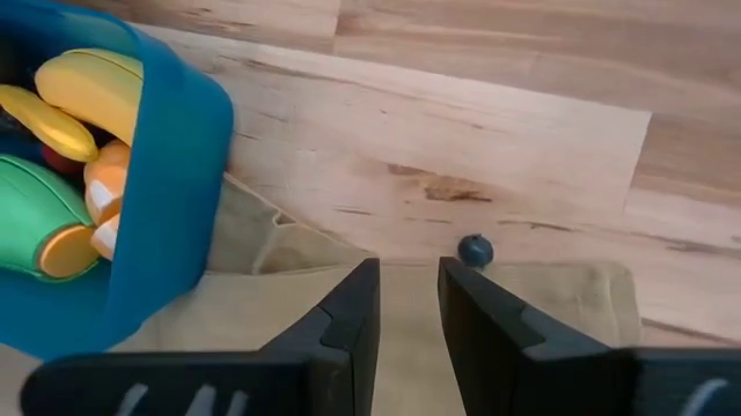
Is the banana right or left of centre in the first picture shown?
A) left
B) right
A)

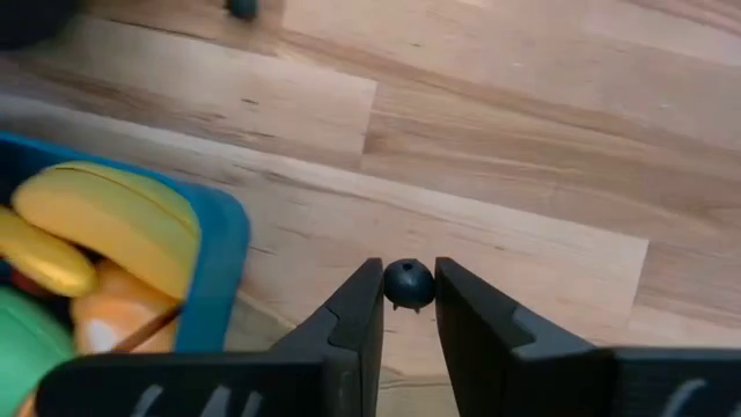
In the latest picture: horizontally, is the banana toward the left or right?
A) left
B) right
A)

